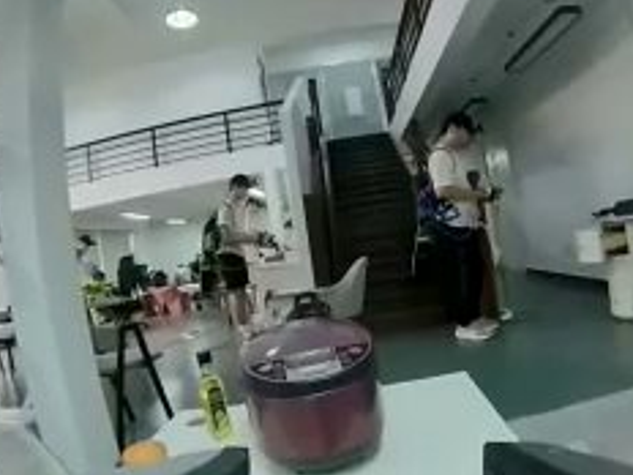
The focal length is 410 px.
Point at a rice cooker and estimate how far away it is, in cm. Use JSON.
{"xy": [306, 397], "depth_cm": 60.3}
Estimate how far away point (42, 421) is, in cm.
141.6
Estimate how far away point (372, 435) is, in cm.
65.8
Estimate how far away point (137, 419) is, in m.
2.260
